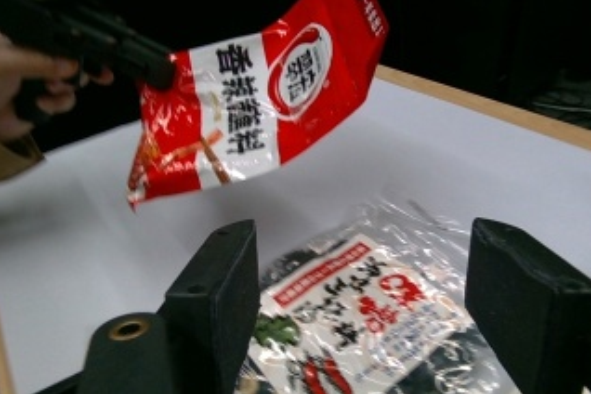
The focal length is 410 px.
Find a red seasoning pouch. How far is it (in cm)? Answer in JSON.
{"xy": [270, 86], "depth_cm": 29.5}
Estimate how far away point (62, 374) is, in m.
0.267
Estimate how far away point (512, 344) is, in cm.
7.9
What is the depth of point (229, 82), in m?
0.305
